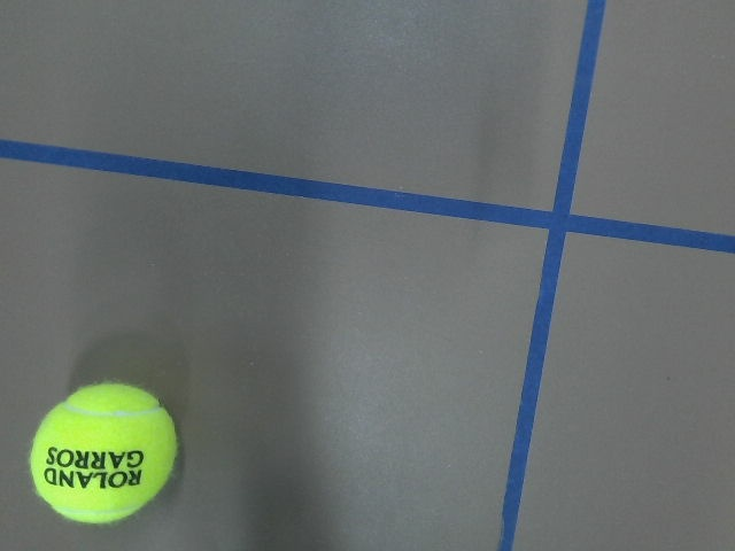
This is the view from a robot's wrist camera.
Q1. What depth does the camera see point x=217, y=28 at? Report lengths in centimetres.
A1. About 29.1 centimetres

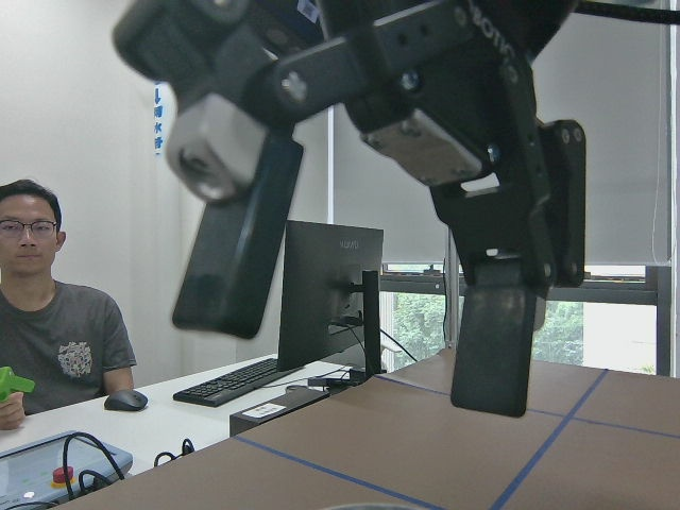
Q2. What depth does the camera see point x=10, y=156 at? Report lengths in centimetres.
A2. About 212.8 centimetres

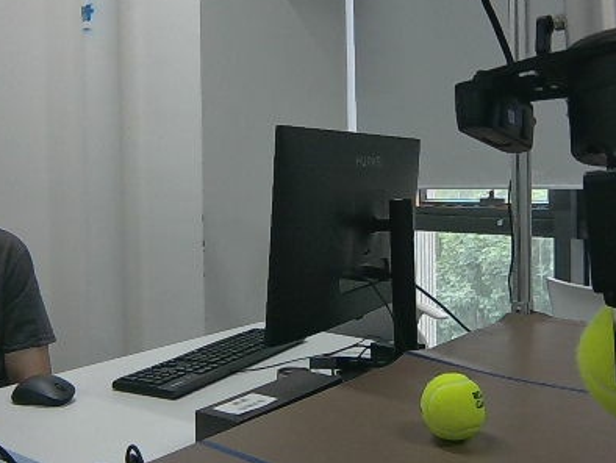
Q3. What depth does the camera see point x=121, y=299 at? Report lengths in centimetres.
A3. About 265.5 centimetres

